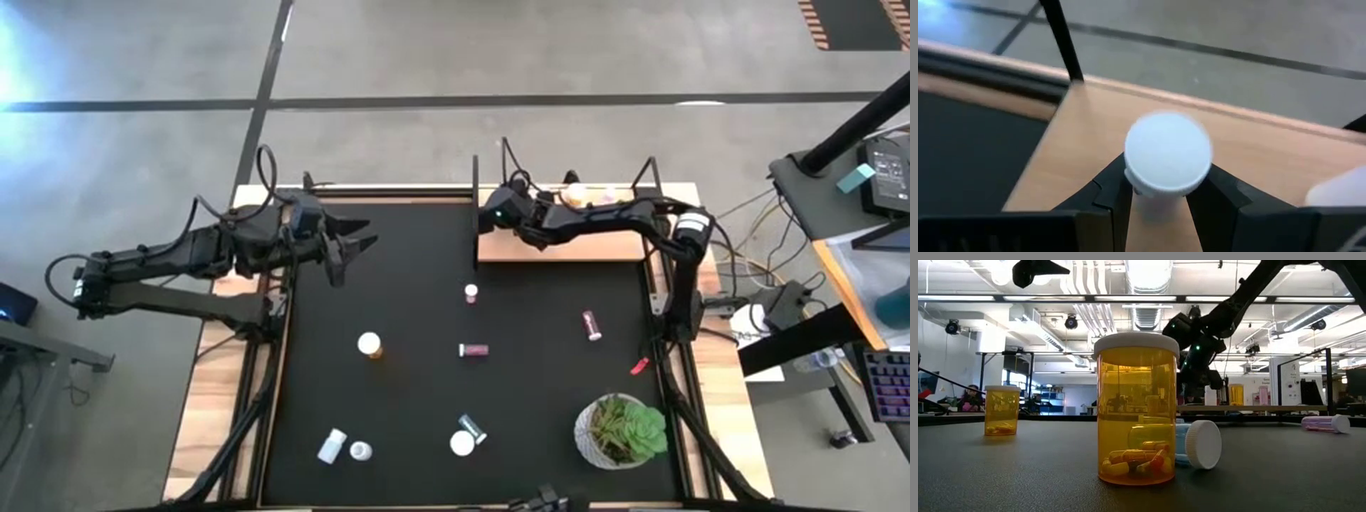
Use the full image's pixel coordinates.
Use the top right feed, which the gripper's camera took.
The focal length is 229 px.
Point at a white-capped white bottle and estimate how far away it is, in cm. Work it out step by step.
Location: (1168, 152)
Opposite edges: (1135, 190), (1195, 121)
Apparent span = sqrt((1195 - 1135)**2 + (190 - 121)**2) = 91 px
Real span ~ 3.2 cm
Distance = focal length * real span / apparent span = 229 * 3.2 / 91 = 8.1 cm
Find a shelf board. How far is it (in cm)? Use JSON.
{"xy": [1079, 140], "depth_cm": 14.1}
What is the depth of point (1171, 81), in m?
1.33
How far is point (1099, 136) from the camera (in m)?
0.14
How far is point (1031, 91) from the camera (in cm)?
20.4
